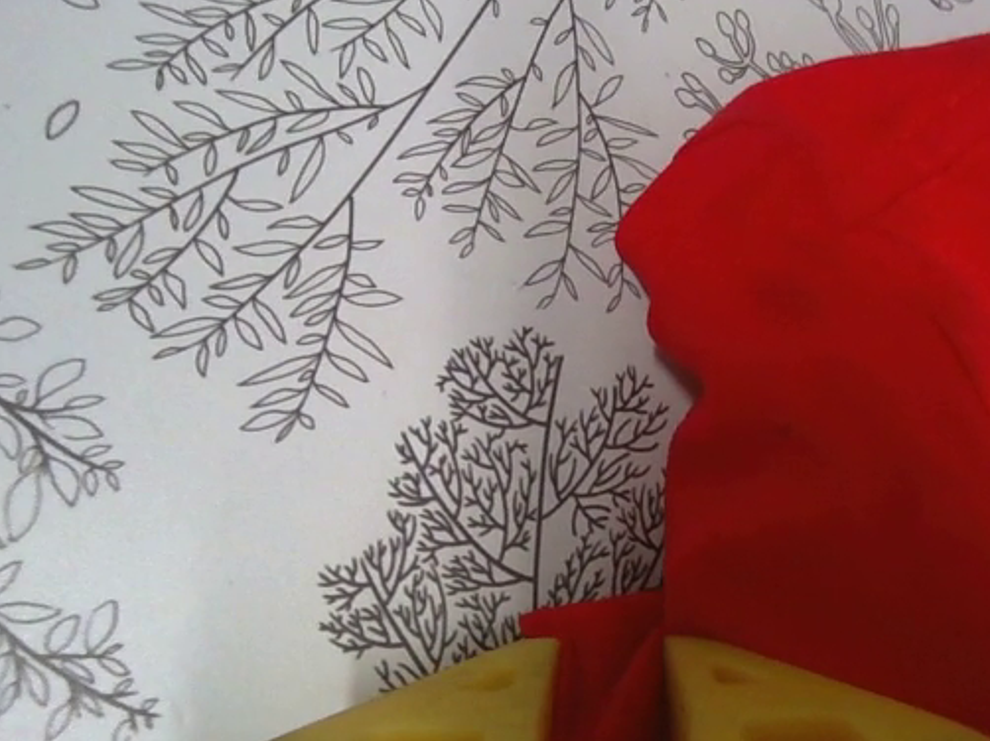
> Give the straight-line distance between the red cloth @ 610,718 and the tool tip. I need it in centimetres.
0.5 cm
